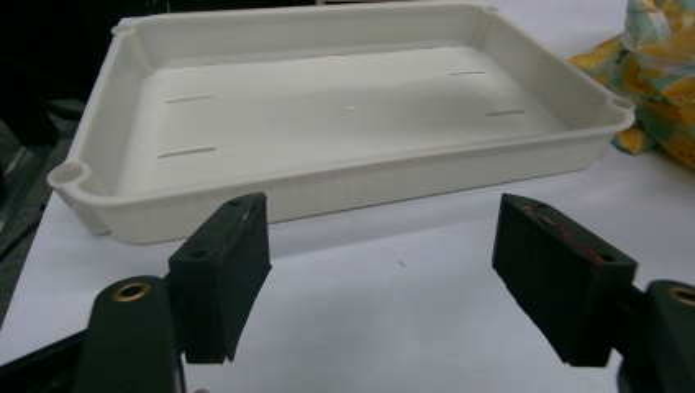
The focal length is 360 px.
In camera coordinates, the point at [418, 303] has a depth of 16.7 centimetres.
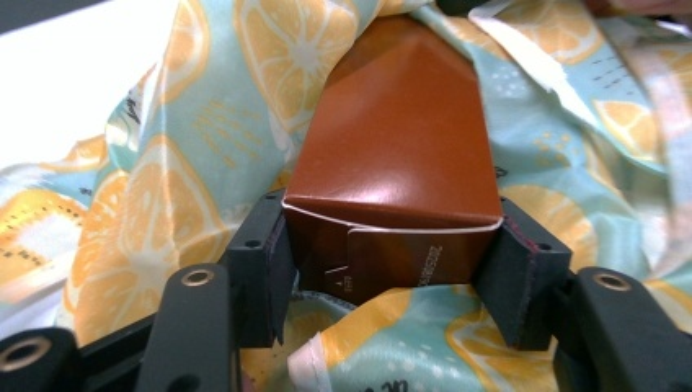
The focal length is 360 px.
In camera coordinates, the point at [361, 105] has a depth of 10.1 centimetres.
